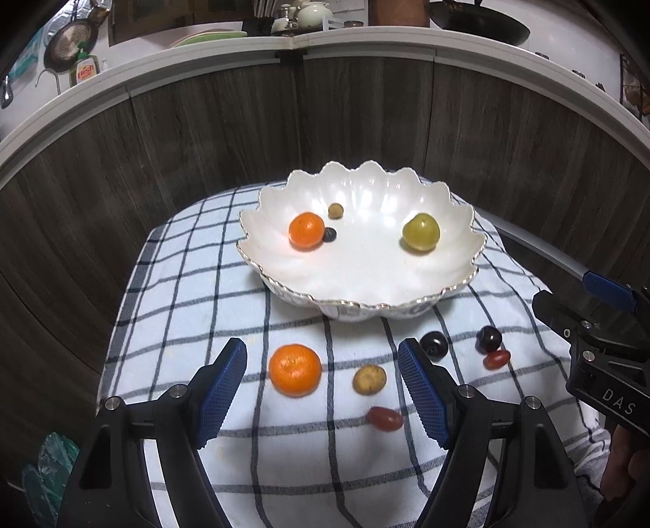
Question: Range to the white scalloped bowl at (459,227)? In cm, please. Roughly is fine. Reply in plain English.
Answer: In this image, the depth of the white scalloped bowl at (459,227) is roughly 28 centimeters.

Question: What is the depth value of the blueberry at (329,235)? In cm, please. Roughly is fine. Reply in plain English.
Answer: In camera coordinates, the blueberry at (329,235) has a depth of 32 centimeters.

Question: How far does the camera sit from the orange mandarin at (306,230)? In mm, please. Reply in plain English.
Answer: The orange mandarin at (306,230) is at a depth of 299 millimeters.

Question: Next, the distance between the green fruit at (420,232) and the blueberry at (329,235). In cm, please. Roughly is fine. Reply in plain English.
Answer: From the green fruit at (420,232) to the blueberry at (329,235) it is 11 centimeters.

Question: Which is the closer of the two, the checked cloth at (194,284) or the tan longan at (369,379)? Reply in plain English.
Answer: Comparing the checked cloth at (194,284) with the tan longan at (369,379), the nearer to the camera is the tan longan.

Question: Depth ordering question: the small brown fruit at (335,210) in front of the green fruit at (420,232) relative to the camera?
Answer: nope

